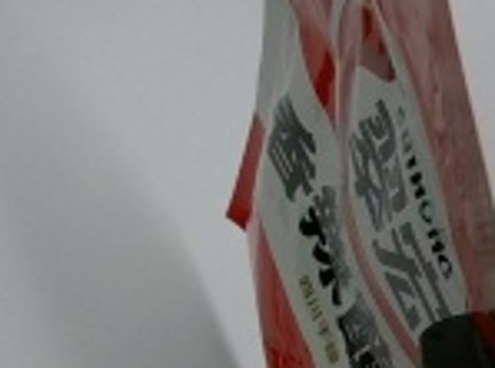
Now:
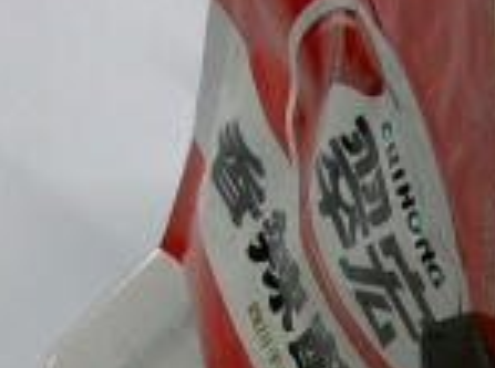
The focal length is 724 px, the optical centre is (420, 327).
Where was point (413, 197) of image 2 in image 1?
moved
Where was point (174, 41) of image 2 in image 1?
hidden
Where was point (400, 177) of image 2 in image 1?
moved
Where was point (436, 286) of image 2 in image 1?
moved
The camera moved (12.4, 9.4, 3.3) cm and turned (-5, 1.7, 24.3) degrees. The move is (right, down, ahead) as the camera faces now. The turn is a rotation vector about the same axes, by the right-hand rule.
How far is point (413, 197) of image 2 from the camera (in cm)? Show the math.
Match in image 1: it moved, so can't triangulate
Depth by eye ≈ 12.3 cm
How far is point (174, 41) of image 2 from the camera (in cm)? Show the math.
Match in image 1: hidden, so can't triangulate
Depth by eye ≈ 36.0 cm
